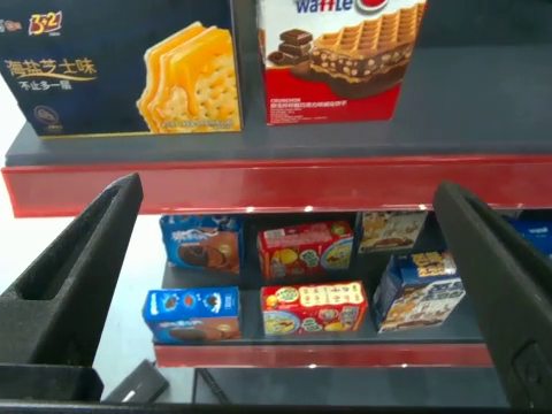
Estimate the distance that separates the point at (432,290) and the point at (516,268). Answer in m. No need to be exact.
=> 0.43 m
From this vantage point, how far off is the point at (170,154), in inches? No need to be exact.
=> 11 in
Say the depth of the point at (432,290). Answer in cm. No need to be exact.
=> 49 cm
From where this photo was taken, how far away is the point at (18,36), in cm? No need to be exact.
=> 23 cm
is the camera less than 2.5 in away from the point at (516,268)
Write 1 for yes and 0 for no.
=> 0
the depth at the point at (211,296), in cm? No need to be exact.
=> 53 cm
